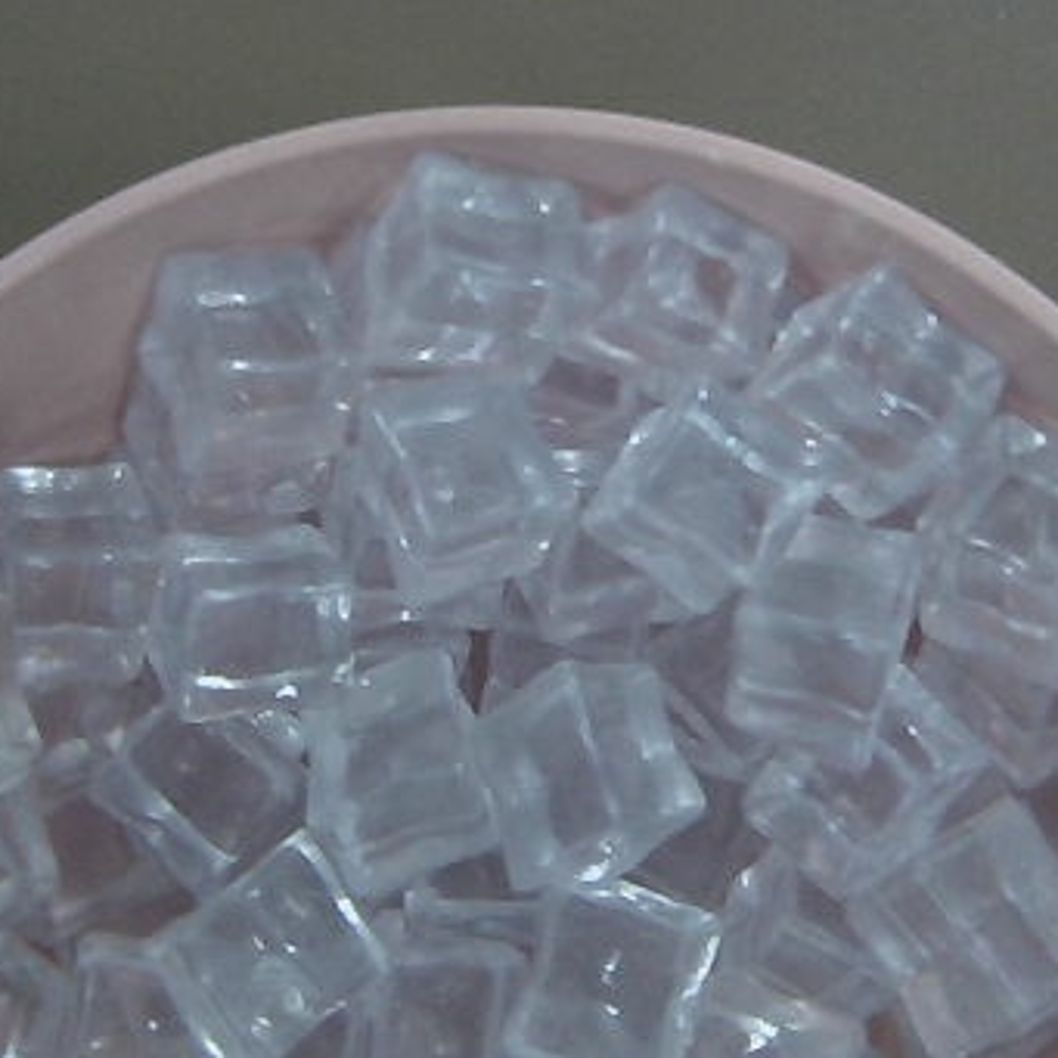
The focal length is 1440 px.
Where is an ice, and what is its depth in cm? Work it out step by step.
Pixel: (591, 783)
Opposite edges: (551, 671), (618, 874)
Size in the image = √((618 - 551)² + (874 - 671)²) = 214 px
Actual size ≈ 2.9 cm
Depth = focal length · actual size / size in the image = 1440 · 2.9 / 214 = 19.5 cm
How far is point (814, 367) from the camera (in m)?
0.192
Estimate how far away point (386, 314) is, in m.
0.195
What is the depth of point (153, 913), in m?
0.200
